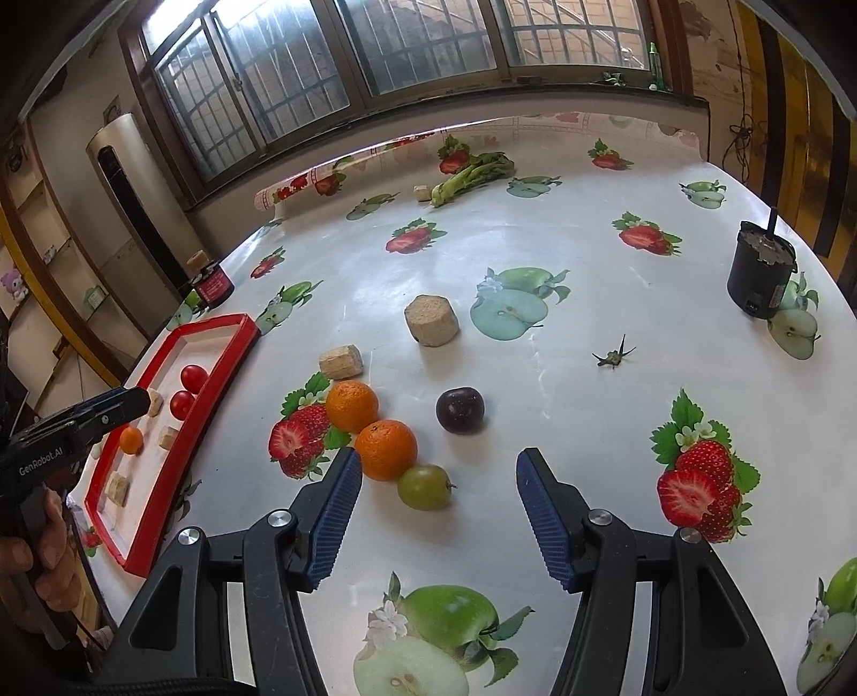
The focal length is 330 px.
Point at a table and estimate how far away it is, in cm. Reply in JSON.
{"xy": [535, 225], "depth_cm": 32.6}
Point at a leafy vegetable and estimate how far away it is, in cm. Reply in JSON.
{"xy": [472, 174], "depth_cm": 42.0}
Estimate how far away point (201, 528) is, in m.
0.189
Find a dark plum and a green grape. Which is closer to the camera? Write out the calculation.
Dark plum: pixel (460, 409), depth: about 18.2 cm
Green grape: pixel (425, 486), depth: about 15.8 cm
Comparison: 15.8 < 18.2
Closer to the camera: green grape
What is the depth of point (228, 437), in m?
0.243
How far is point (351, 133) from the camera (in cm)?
109.7
